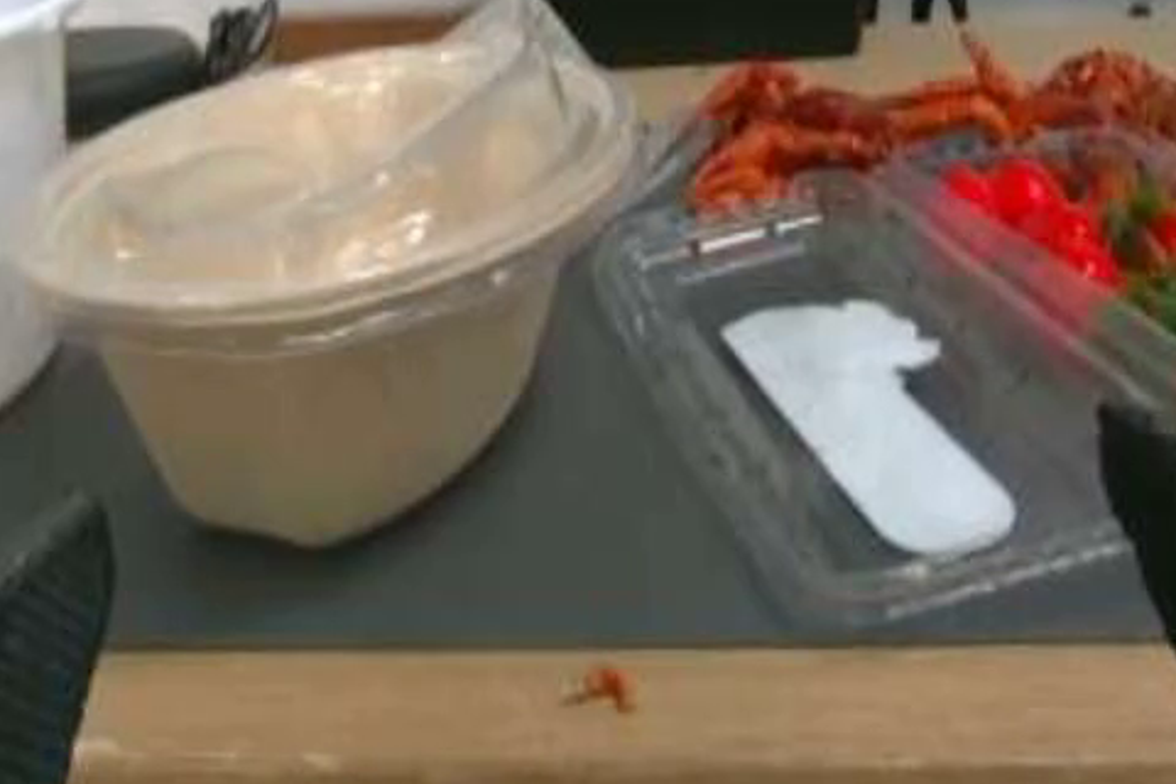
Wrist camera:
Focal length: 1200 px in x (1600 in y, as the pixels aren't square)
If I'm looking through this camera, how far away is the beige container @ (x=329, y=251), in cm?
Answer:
Close to 25.6 cm.
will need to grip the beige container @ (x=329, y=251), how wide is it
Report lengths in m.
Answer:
Just about 0.153 m.
